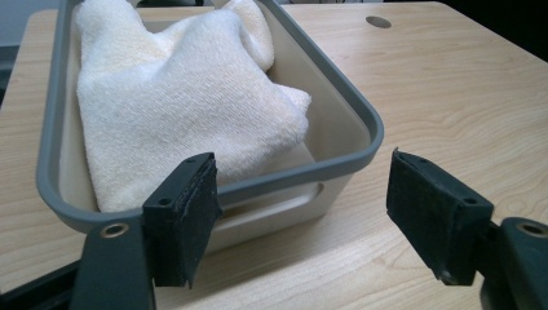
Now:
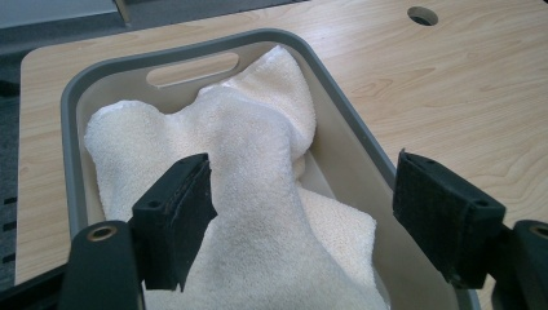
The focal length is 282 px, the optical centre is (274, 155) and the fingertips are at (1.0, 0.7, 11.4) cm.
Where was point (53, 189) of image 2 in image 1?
[37, 95]
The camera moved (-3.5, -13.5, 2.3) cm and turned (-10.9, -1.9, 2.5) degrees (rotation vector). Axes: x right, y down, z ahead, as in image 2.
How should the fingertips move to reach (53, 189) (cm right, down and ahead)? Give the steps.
In image 1: (37, 95)
Lens distortion: small
Corrected for the turn = (37, 95) rotated by (10.9, 1.9, -2.5) degrees = (36, 49)
Shift in y = 49 - 189 = -140 px
Pixels from centre = 49 - 155 = -106 px
Depth = (focal length * move down - pixels from centre * move ahead) / shift = (282 * (-13.5) - (-106) * 2.3) / (-140) = (-3807 - (-243.8)) / (-140) = -3563.2 / (-140) = 25.5 cm
Right of the camera ~ -20.2 cm
Down from the camera ~ 3.1 cm
Offset = (right, down, depth) - fingertips = (-20.2, 3.1, 25.5) - (1.0, 0.7, 11.4) = (-21.2, 2.4, 14.1) cm
Between the fingers? no
